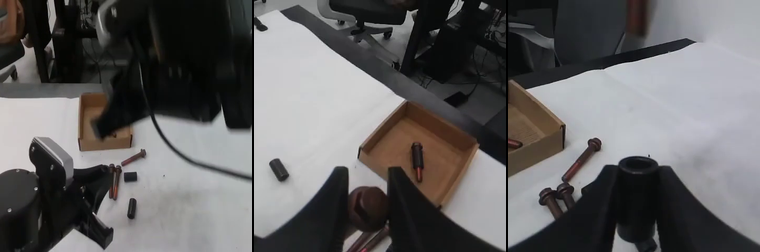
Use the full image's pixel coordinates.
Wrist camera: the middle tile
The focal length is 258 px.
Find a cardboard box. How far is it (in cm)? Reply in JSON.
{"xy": [383, 142], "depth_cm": 47.6}
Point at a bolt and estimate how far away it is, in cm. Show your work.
Location: (367, 207)
Endpoints: (348, 208), (388, 210)
Apparent span = sqrt((388 - 348)^2 + (210 - 208)^2) = 40 px
True span ≈ 1.7 cm
Distance = focal length * true span / apparent span = 258 * 1.7 / 40 = 11.0 cm
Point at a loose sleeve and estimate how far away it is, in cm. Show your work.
Location: (279, 169)
Endpoints: (273, 159), (285, 180)
Apparent span = sqrt((285 - 273)^2 + (180 - 159)^2) = 24 px
True span ≈ 3.8 cm
Distance = focal length * true span / apparent span = 258 * 3.8 / 24 = 40.9 cm
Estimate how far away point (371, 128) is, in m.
0.496
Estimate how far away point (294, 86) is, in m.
0.535
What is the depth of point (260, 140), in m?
0.444
